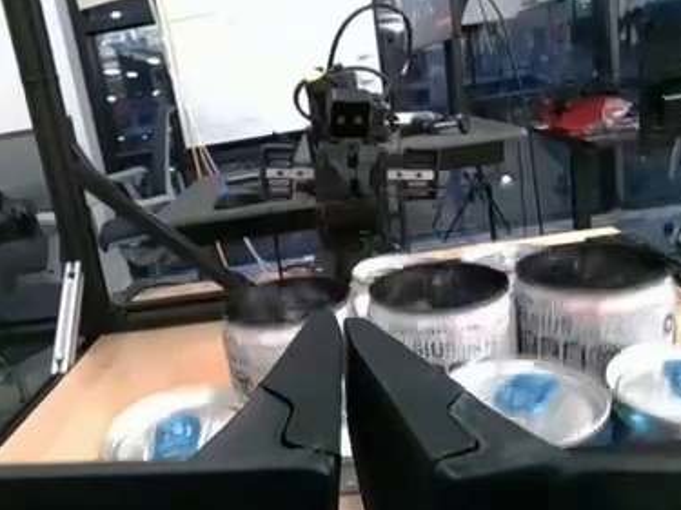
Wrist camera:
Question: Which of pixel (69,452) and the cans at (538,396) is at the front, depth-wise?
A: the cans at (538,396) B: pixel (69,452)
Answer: A

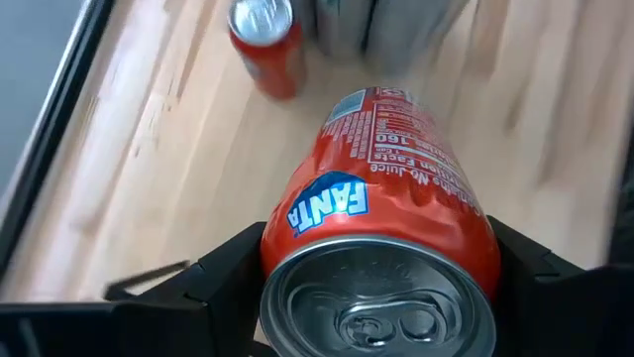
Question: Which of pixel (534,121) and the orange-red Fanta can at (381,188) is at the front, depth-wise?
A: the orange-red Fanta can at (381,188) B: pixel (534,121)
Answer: A

